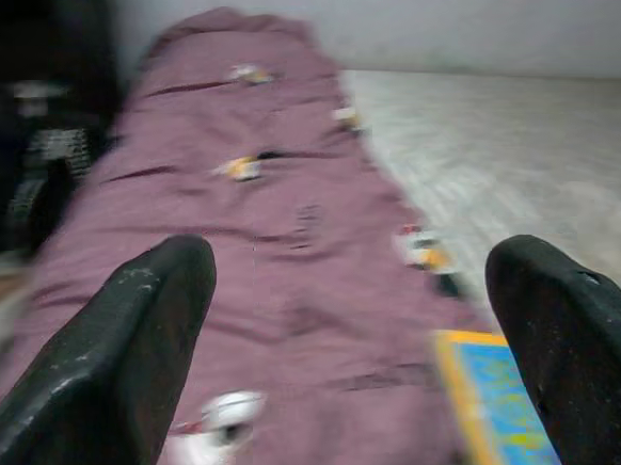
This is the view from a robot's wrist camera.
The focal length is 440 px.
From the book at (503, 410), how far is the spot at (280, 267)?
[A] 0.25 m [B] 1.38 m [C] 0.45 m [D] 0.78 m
[A]

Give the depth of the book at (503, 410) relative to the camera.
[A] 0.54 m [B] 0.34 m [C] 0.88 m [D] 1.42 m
[B]

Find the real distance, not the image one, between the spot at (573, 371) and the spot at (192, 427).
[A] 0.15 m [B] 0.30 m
[B]

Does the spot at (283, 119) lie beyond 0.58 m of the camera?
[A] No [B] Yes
[B]

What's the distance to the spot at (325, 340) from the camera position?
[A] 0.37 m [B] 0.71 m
[A]

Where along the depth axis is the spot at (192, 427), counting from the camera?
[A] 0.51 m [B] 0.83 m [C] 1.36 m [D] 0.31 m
[D]

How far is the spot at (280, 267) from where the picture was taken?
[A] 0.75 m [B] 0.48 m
[B]

